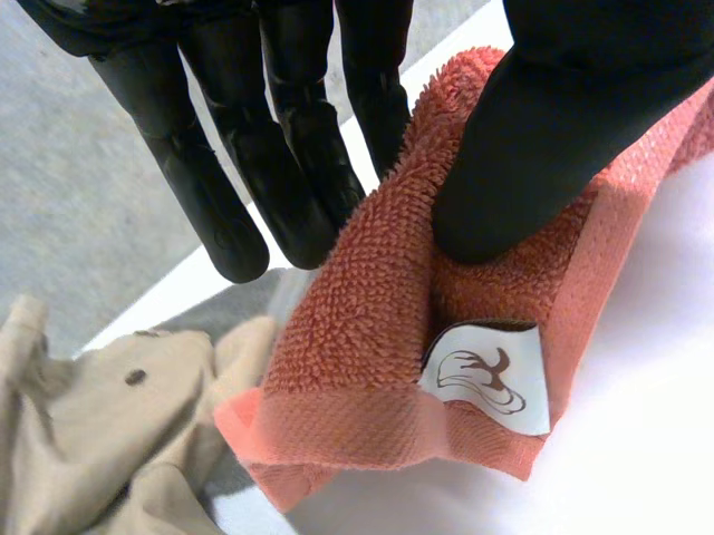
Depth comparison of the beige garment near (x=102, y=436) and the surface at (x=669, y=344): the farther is the beige garment near (x=102, y=436).
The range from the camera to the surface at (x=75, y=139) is five hundred eighty-six millimetres.
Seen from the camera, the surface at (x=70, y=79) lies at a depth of five hundred sixty-six millimetres.
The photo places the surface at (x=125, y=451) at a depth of two hundred eighty-two millimetres.
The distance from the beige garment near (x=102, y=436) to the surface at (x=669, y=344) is three hundred fifty-three millimetres.
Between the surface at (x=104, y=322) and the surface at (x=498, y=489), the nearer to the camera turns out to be the surface at (x=498, y=489).
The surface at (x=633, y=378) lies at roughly two hundred thirty-three millimetres from the camera.
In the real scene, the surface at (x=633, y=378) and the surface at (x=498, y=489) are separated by ninety-four millimetres, point to point.
